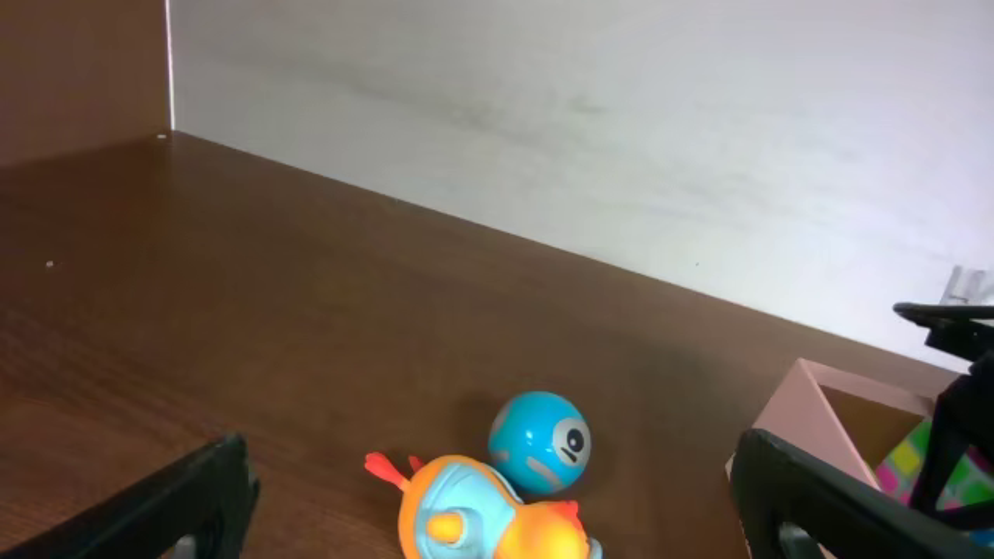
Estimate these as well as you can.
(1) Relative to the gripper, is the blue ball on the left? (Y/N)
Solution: N
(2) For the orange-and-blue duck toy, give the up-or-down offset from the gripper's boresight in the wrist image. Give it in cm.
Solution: 11.9 down
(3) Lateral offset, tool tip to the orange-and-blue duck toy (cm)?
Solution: 1.3 left
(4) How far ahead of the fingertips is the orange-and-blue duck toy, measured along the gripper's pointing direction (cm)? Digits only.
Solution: 8.1
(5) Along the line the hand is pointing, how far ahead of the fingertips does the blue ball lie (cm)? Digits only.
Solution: 13.7
